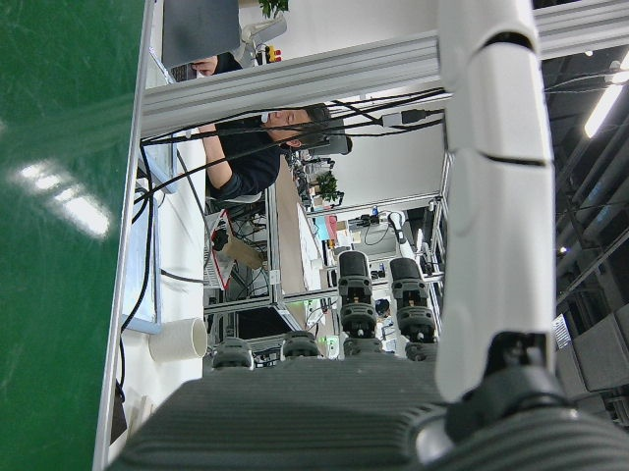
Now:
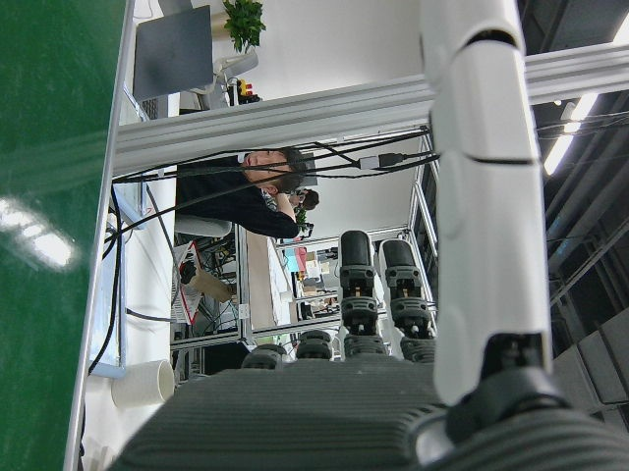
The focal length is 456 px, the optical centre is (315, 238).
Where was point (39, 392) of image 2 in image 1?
[79, 325]
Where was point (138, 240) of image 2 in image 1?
[170, 205]
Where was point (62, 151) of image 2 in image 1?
[92, 107]
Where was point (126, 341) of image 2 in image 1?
[161, 300]
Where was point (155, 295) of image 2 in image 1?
[188, 258]
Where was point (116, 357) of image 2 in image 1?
[152, 314]
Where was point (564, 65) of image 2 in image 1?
[597, 12]
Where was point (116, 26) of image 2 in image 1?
out of view
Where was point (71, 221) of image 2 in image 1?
[102, 173]
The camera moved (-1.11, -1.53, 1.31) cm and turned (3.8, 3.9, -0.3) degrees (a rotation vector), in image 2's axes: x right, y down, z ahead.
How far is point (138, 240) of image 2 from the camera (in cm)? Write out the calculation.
Match in image 1: (170, 205)
Lens distortion: small
Corrected for the turn = (170, 205) rotated by (-3.8, -3.9, 0.3) degrees = (136, 234)
Shift in y = 234 − 240 = -6 px, too small to triangulate
Depth by eye ≈ 105.2 cm
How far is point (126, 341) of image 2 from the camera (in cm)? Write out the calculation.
Match in image 1: (161, 300)
Lens distortion: small
Corrected for the turn = (161, 300) rotated by (-3.8, -3.9, 0.3) degrees = (123, 332)
Shift in y = 332 − 341 = -9 px, too small to triangulate
Depth by eye ≈ 90.1 cm
